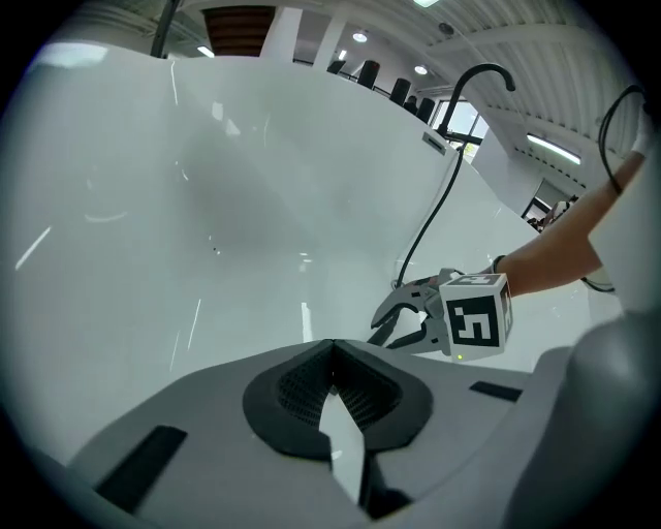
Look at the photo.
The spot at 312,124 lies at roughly 28.4 cm from the camera.
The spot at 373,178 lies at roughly 39.0 cm from the camera.
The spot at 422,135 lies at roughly 34.4 cm from the camera.
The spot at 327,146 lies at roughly 32.1 cm from the camera.
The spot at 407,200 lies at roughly 45.2 cm from the camera.
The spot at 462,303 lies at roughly 13.2 cm from the camera.
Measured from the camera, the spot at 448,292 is 14.4 cm away.
